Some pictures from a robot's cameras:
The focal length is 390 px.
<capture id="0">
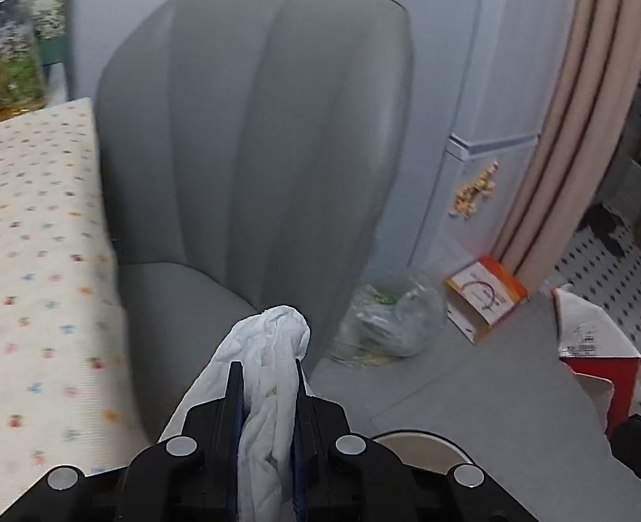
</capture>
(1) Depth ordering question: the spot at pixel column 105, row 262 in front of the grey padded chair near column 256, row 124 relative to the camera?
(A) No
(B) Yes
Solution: (B) Yes
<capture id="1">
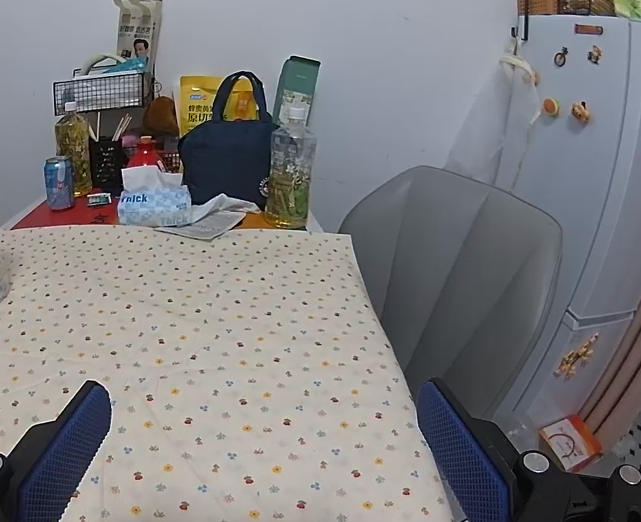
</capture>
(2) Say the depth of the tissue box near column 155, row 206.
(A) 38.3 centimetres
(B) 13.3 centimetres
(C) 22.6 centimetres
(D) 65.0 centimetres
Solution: (D) 65.0 centimetres
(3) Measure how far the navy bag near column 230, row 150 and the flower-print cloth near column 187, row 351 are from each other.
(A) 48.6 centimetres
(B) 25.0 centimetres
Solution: (A) 48.6 centimetres
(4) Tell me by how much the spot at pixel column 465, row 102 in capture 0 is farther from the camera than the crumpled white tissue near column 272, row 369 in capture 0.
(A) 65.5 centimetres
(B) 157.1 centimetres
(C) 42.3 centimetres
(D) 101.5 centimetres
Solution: (A) 65.5 centimetres
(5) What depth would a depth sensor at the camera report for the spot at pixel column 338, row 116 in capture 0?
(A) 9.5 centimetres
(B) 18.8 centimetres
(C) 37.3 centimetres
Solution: (C) 37.3 centimetres
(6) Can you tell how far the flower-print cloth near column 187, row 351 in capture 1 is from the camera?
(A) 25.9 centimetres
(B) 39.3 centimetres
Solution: (B) 39.3 centimetres
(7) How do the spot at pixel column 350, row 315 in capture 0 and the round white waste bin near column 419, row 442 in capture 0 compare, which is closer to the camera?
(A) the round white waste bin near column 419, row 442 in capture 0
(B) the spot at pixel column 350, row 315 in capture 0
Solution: (A) the round white waste bin near column 419, row 442 in capture 0
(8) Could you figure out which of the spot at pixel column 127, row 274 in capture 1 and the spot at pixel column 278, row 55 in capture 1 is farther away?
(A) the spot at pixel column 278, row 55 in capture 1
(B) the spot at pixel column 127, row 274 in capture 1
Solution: (A) the spot at pixel column 278, row 55 in capture 1
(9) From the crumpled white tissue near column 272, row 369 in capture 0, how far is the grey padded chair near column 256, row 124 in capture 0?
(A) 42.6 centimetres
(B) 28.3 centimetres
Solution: (A) 42.6 centimetres
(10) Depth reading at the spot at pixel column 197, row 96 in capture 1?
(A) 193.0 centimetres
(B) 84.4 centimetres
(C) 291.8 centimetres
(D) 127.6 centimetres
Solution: (B) 84.4 centimetres
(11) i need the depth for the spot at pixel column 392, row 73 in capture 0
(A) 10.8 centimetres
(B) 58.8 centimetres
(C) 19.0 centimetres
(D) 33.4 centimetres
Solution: (D) 33.4 centimetres
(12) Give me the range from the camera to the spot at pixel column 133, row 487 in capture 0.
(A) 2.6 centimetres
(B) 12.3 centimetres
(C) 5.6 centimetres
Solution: (C) 5.6 centimetres
